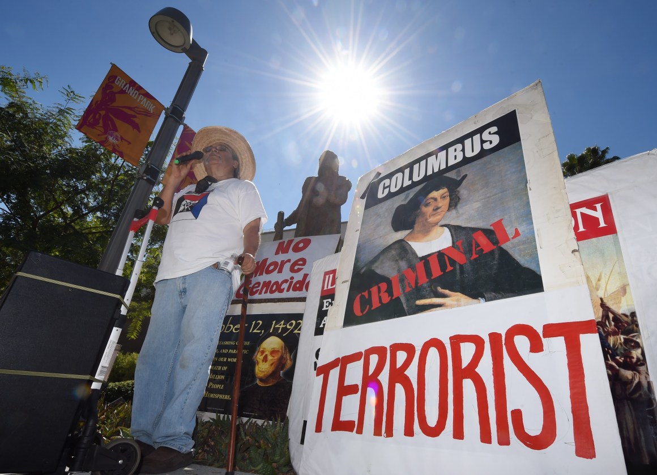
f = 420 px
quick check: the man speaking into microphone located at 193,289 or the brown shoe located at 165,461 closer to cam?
the brown shoe

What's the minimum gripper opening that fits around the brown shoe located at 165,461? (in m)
around 0.11 m

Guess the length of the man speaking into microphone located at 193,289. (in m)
around 1.74 m

